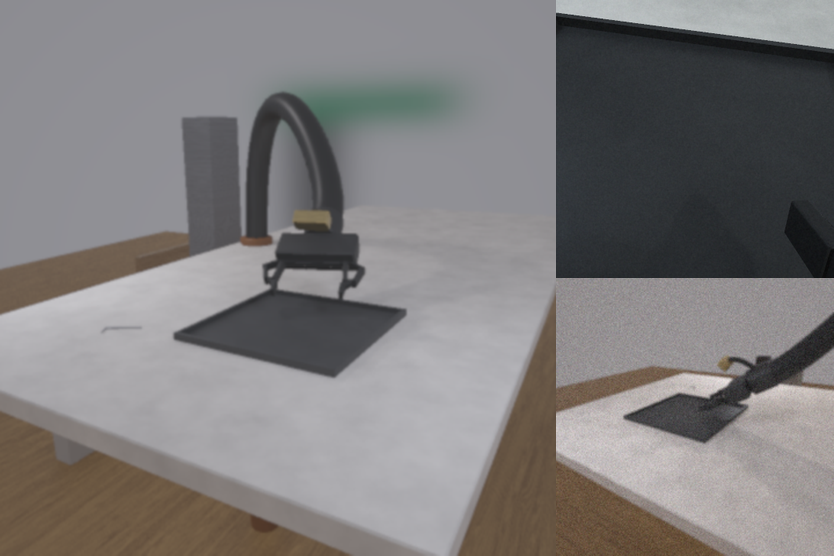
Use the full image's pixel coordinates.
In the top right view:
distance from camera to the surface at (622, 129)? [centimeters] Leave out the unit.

18.0

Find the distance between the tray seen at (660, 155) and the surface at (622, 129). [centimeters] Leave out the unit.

3.2

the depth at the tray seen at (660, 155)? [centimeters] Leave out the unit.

17.0

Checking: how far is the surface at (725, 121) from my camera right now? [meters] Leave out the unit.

0.193

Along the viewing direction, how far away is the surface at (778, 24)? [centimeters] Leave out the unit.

28.9

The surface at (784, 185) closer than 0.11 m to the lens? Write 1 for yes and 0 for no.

0

